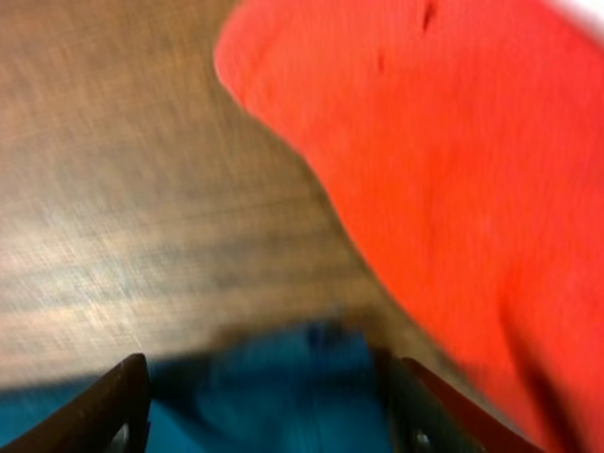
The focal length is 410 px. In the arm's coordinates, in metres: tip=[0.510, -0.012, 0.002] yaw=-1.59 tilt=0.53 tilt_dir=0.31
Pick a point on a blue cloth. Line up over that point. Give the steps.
Blue cloth: at (274, 395)
Where the gripper would land: (286, 362)
Error right in the image ~ -0.003 m
Error up in the image ~ -0.009 m
Image right, in the arm's axes = (cos(yaw), sin(yaw)) = (cos(-1.59), sin(-1.59)) = (-0.019, -1.000)
Image up, in the arm's axes = (-sin(yaw), cos(yaw)) = (1.000, -0.019)
Move = error right * image right + error up * image up = -0.003 * (-0.019, -1.000) + (-0.009) * (1.000, -0.019) = (-0.009, 0.003) m
Target = tip + move = (0.510, -0.012) + (-0.009, 0.003) = (0.501, -0.009) m
Distance to move = sqrt((-0.009)**2 + 0.003**2) = 0.009 m
Lined up already (within 0.02 m)? 0.009 < 0.02, so yes
